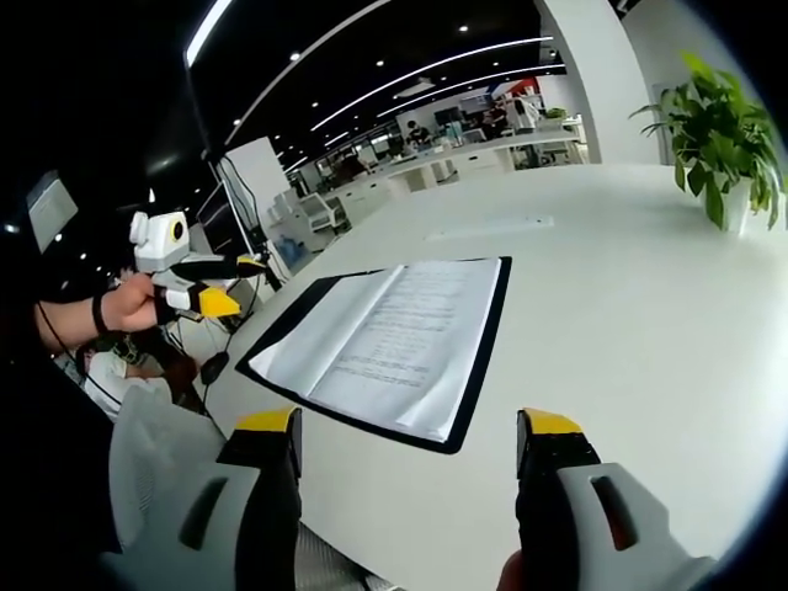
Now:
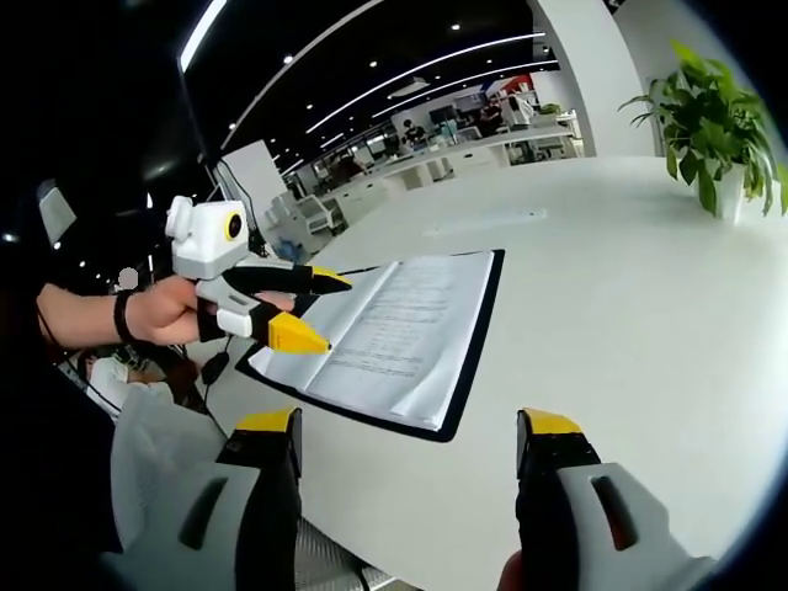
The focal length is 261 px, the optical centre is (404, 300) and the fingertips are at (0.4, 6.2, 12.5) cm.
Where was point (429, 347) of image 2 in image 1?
[435, 357]
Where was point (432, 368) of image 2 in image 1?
[439, 379]
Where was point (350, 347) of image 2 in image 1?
[354, 354]
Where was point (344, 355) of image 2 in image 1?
[347, 361]
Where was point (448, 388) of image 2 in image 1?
[455, 399]
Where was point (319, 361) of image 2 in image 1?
[322, 366]
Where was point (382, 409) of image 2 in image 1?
[387, 419]
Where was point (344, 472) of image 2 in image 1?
[346, 480]
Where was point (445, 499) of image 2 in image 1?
[449, 509]
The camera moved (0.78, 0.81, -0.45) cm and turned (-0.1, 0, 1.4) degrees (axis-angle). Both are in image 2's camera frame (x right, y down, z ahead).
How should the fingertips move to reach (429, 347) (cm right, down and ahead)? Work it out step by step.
Match in image 1: (435, 357)
Lens distortion: small
With the camera's turn undone = (435, 357) rotated by (0.1, 0, -1.4) degrees = (436, 356)
Disparity in y = 356 - 347 = 9 px, too small to triangulate
Depth ≈ 28.2 cm
Right of the camera = (x - centre x) × depth / focal length = (429 - 404) × 28.2 / 261 = 2.7 cm
Down from the camera = (y - centre y) × depth / focal length = (347 - 300) × 28.2 / 261 = 5.1 cm
Offset = (right, down, depth) - fingertips = (2.7, 5.1, 28.2) - (0.4, 6.2, 12.5) = (2.3, -1.1, 15.7) cm
Between the fingers? no
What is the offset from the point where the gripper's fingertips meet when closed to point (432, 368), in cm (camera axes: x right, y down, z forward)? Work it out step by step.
Match in image 1: (439, 379)
Lens distortion: small
With the camera's turn undone = (439, 379) rotated by (0.1, 0, -1.4) degrees = (441, 378)
Disparity in y = 378 - 368 = 10 px
Pixels from centre = 378 - 300 = 78 px
Depth = (focal length × move down - pixels from centre × move ahead) / disparity = (261 × 0.81 - 78 × (-0.45)) / 10 = (211.41 - (-35.1)) / 10 = 246.51 / 10 = 24.7 cm
Right of the camera ≈ 2.7 cm
Down from the camera ≈ 6.6 cm
Offset = (right, down, depth) - fingertips = (2.7, 6.6, 24.7) - (0.4, 6.2, 12.5) = (2.3, 0.4, 12.2) cm
Between the fingers? no
